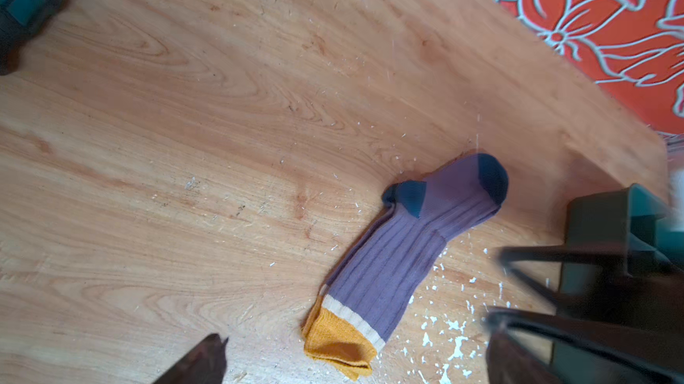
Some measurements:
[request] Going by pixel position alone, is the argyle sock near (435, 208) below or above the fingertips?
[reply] above
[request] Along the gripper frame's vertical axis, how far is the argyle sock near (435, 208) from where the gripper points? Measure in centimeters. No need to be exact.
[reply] 8 down
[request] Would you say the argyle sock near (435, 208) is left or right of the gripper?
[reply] right
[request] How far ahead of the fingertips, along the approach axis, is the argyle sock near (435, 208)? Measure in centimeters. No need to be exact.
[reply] 23
